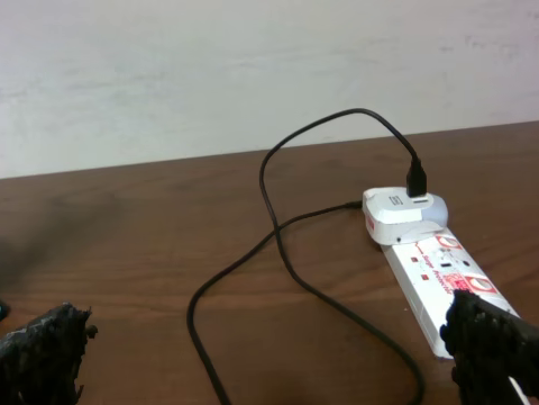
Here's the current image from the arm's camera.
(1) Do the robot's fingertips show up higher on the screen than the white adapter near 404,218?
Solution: No.
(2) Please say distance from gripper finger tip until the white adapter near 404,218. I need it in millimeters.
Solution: 261 mm.
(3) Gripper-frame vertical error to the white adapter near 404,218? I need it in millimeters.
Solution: 76 mm down.
